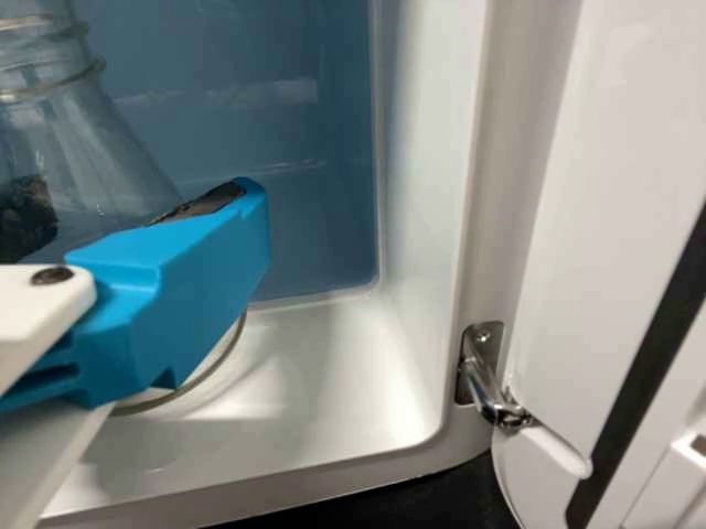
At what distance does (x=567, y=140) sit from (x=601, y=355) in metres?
0.046

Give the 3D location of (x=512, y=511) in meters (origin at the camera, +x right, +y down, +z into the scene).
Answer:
(0.053, 0.080, 0.156)

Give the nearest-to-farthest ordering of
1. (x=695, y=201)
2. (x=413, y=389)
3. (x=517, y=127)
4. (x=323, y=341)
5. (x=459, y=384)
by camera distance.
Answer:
1. (x=695, y=201)
2. (x=517, y=127)
3. (x=459, y=384)
4. (x=413, y=389)
5. (x=323, y=341)

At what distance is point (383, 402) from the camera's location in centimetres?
17.6

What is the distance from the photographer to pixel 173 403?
7.16 inches

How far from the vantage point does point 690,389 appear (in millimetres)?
89

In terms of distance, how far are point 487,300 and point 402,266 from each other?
0.171 feet

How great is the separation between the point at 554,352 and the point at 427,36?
0.269ft

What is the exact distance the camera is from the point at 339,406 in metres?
0.176

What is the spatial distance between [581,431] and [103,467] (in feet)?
0.490

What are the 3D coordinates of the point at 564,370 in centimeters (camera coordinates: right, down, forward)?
(5.1, 2.5, 11.4)

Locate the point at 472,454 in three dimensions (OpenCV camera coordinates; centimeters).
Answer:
(4.5, 6.8, 17.4)

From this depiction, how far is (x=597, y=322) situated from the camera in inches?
3.96

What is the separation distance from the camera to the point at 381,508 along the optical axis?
172 millimetres

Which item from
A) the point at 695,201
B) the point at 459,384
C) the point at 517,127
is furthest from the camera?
the point at 459,384

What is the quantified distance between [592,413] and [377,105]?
4.70 inches

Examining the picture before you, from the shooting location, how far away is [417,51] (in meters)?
0.126

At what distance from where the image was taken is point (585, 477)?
4.74 inches

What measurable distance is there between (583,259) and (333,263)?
140 mm

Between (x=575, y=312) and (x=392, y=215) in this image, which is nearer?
(x=575, y=312)

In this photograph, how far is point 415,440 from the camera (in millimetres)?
163

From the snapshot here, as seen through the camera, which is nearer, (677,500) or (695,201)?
(695,201)
